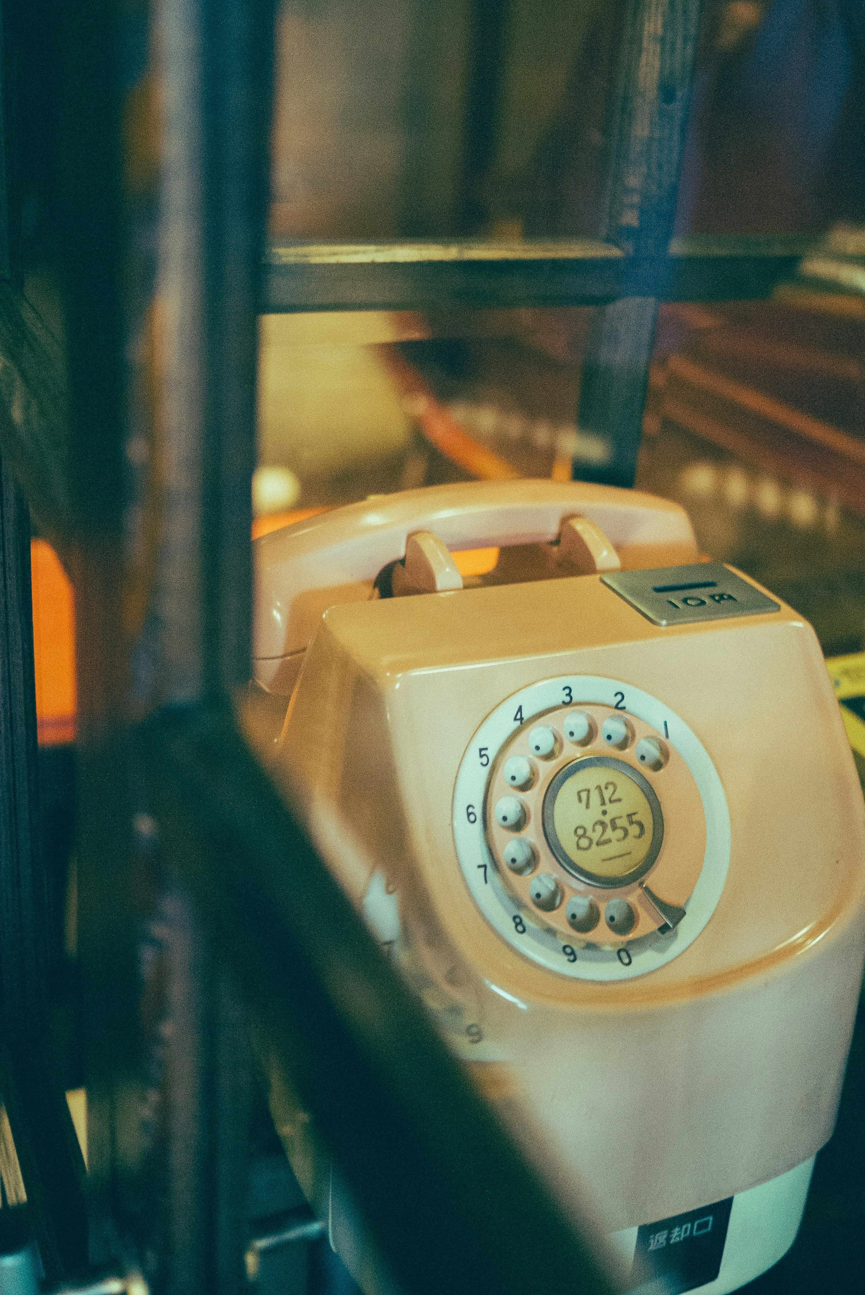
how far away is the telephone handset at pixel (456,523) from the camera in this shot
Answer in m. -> Approx. 0.723 m.
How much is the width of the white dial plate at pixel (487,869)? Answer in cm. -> Approx. 11.1 cm.
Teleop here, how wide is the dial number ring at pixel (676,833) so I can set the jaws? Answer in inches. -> Approx. 4.4 in.
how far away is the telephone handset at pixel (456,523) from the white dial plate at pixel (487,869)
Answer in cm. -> Approx. 15.1 cm.
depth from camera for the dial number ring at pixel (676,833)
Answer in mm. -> Approx. 669 mm.
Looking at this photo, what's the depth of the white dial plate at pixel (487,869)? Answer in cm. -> Approx. 64.6 cm.
